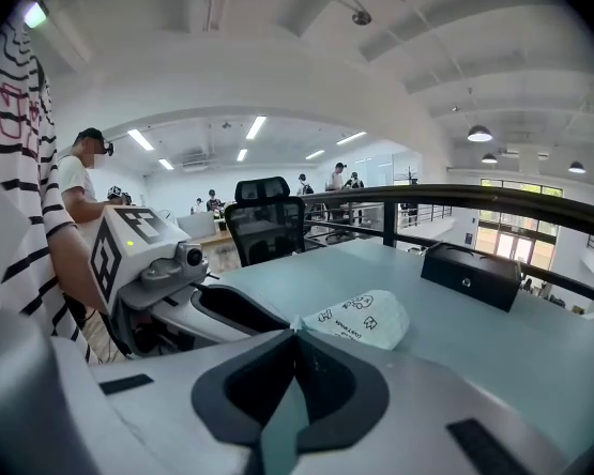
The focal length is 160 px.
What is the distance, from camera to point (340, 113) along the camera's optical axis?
2310 mm

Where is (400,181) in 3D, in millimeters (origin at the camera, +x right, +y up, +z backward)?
(3170, 1762, -4411)

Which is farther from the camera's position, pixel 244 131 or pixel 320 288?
pixel 244 131

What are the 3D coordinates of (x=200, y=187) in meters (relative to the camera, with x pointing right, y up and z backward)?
(-3.268, 1.746, -4.971)

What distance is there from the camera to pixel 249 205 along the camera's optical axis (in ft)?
3.36

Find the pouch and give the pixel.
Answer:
[363,320]

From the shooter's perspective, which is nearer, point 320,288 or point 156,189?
point 320,288

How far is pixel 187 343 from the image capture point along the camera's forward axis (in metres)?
0.09

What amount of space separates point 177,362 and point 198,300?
0.08 metres

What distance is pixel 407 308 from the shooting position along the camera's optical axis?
28.2 cm

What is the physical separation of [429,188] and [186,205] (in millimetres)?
6080

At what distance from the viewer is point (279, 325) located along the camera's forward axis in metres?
0.13

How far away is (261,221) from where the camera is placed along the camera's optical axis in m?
1.04

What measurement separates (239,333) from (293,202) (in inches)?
40.93

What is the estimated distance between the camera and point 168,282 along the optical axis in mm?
110

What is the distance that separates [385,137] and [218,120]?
13.191 ft

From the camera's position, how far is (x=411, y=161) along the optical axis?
4.06 meters

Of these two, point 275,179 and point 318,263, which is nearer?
point 318,263
